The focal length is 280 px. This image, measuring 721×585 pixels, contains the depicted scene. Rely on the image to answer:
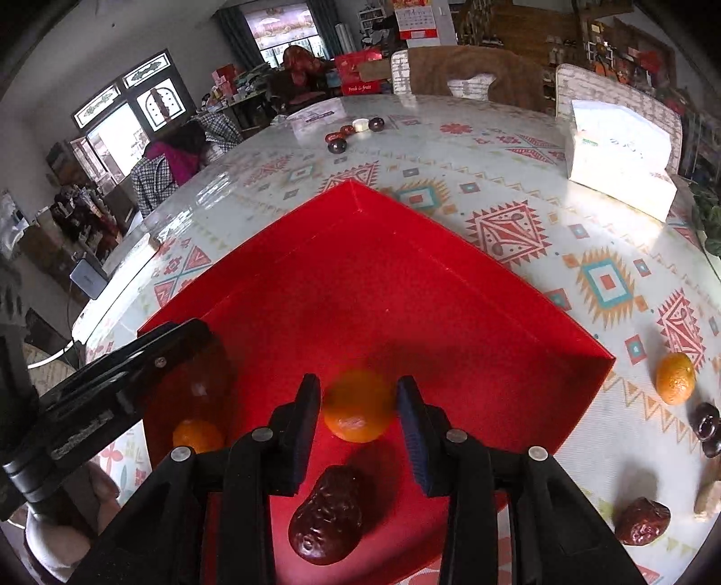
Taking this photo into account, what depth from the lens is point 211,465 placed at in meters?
0.065

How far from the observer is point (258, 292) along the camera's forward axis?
21.2 cm

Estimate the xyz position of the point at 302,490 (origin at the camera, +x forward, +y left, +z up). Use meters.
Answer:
(0.121, 0.028, -0.094)

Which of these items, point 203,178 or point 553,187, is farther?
point 203,178

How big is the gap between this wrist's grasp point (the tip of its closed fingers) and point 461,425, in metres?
0.056

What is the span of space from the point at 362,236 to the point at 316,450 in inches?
6.36

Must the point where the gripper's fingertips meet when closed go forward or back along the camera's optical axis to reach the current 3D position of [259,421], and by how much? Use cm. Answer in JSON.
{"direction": "forward", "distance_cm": 2.0}

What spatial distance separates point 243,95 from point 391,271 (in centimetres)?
390.4

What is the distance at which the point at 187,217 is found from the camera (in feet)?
1.240

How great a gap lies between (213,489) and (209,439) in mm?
83

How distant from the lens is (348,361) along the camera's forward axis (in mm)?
159

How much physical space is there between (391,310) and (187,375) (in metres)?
0.161

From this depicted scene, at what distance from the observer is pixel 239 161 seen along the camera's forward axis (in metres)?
0.472

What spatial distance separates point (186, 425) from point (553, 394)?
204 millimetres

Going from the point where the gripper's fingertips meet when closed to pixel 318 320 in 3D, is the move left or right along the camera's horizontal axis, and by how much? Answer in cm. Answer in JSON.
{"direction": "left", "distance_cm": 2.6}

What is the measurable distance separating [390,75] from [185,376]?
270.3 centimetres

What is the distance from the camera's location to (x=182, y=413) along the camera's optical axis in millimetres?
163

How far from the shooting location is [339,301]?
0.186 m

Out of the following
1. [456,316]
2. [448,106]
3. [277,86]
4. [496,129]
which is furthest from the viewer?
[277,86]

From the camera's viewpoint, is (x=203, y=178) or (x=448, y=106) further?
(x=203, y=178)

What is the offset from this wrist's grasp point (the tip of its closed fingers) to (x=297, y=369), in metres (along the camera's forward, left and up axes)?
(0.035, 0.037, 0.001)

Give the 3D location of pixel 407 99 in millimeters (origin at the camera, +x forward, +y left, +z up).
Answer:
(484, -115, 479)

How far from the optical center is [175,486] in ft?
0.164

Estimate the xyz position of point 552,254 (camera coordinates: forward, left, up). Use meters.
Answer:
(0.167, -0.147, 0.043)

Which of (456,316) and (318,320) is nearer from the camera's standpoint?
(456,316)

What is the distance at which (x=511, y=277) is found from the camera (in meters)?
0.126

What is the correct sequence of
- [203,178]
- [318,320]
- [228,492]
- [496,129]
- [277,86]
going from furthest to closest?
1. [277,86]
2. [203,178]
3. [496,129]
4. [318,320]
5. [228,492]
